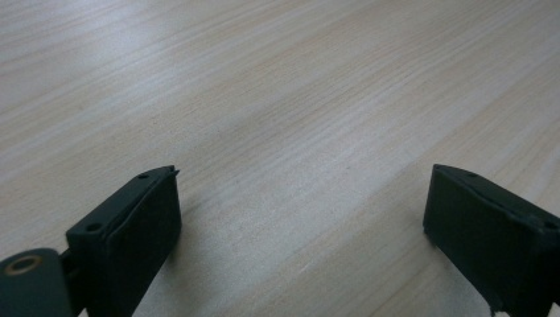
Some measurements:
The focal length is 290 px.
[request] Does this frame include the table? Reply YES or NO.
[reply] YES
